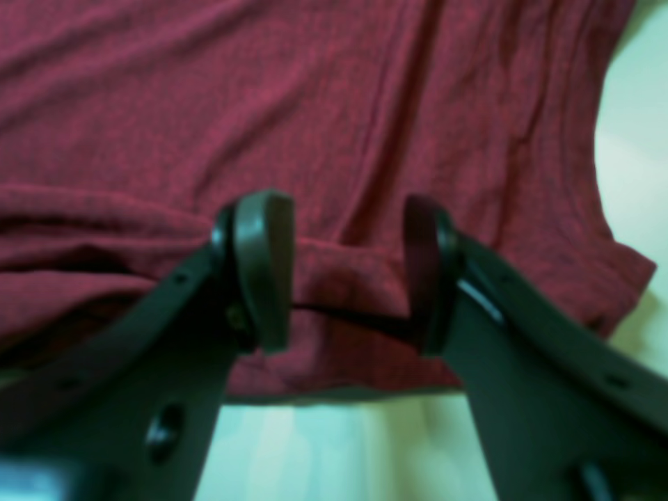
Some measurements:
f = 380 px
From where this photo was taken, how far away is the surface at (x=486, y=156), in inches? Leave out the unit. 6.2
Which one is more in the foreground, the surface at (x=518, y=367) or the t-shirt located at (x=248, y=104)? surface at (x=518, y=367)
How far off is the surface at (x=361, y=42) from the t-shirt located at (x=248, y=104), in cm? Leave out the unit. 5.7
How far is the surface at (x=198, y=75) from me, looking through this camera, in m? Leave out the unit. 0.167
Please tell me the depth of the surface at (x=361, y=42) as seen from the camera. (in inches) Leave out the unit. 6.5
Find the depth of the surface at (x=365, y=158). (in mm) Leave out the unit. 154
